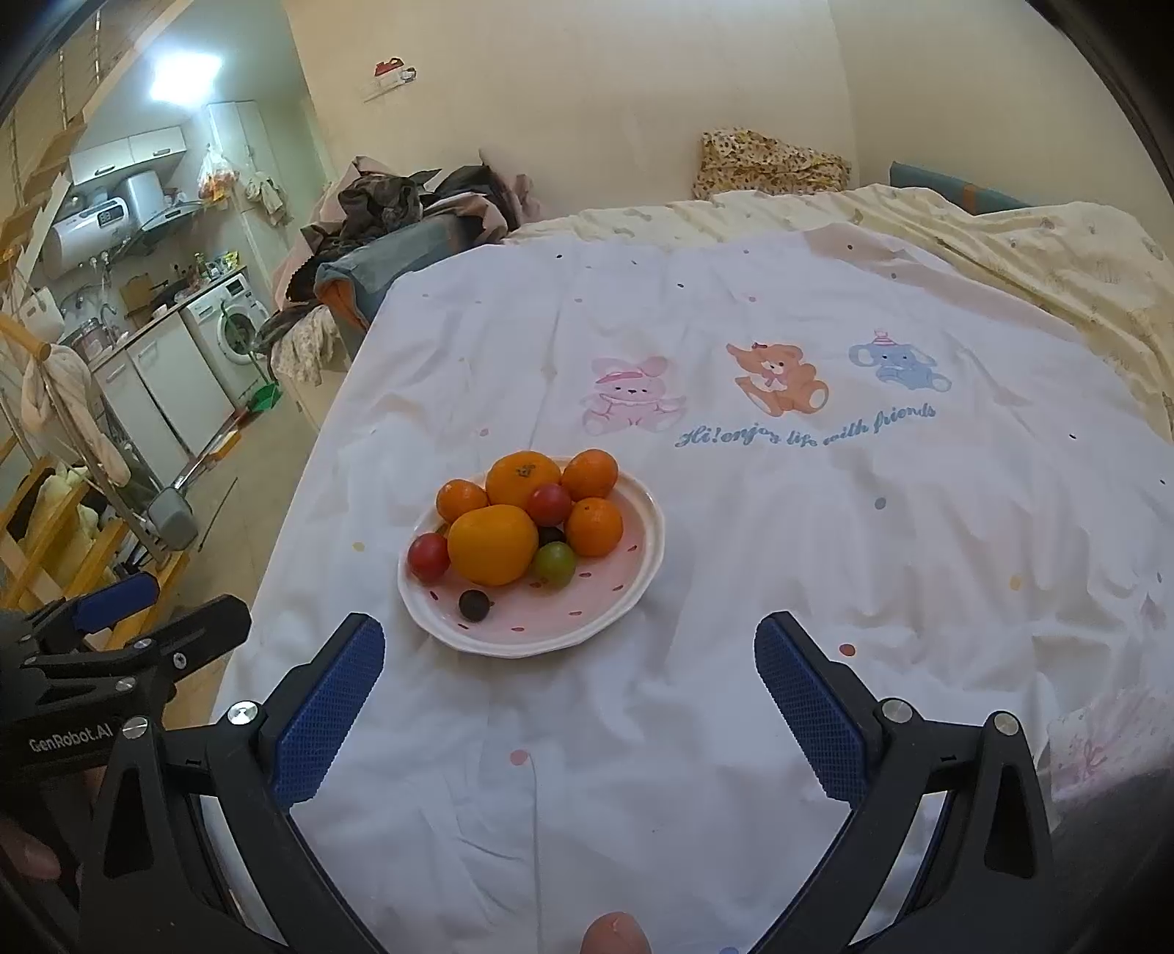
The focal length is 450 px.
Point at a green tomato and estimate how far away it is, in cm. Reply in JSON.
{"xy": [555, 563], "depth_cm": 30.7}
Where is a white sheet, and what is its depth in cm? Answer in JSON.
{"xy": [807, 514], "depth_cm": 30.0}
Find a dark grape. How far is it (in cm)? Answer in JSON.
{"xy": [475, 605], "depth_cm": 30.0}
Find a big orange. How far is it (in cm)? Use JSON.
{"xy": [493, 543], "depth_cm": 29.6}
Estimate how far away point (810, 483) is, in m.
0.32
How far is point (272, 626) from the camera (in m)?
0.30
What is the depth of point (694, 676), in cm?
23.7
